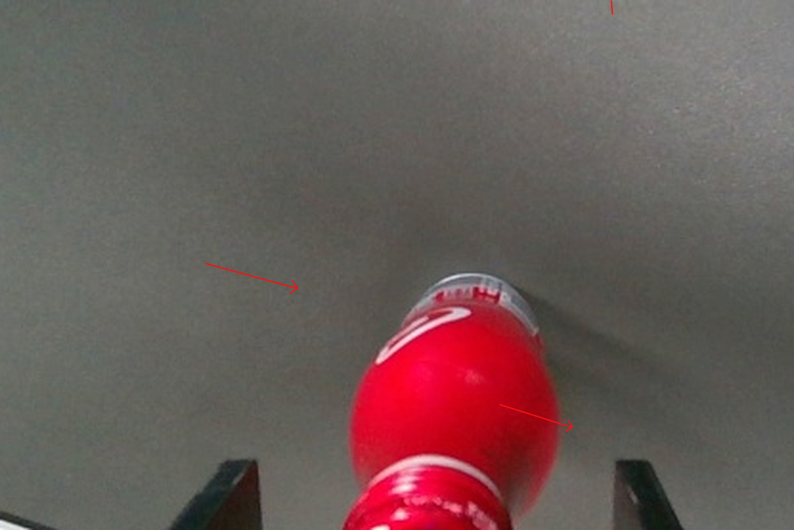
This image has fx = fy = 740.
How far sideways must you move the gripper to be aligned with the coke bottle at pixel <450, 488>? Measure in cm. right 0.6
